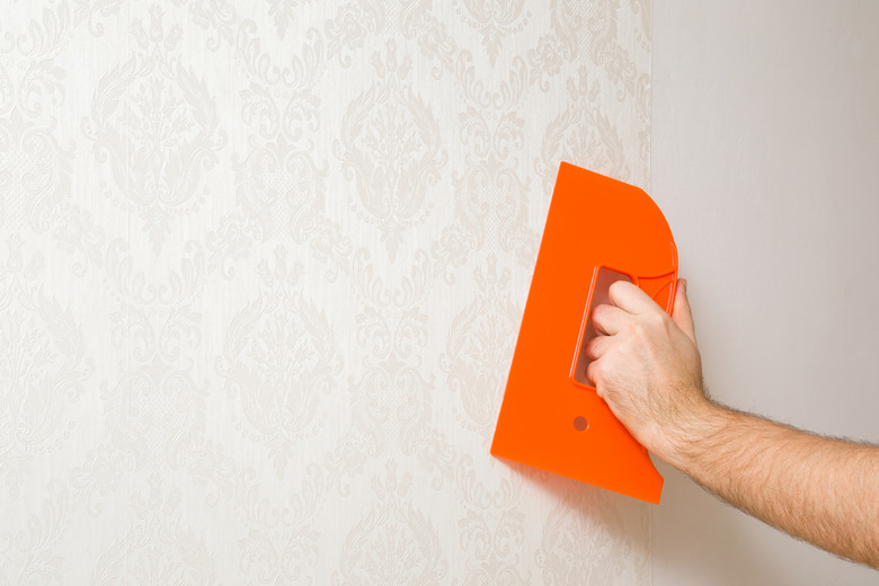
1. What's the z-distance of the orange plastic spatula at pixel [562, 321] from the camera? Roughly is fine. Reply in plain English.
The camera is separated from the orange plastic spatula at pixel [562, 321] by 27 inches.
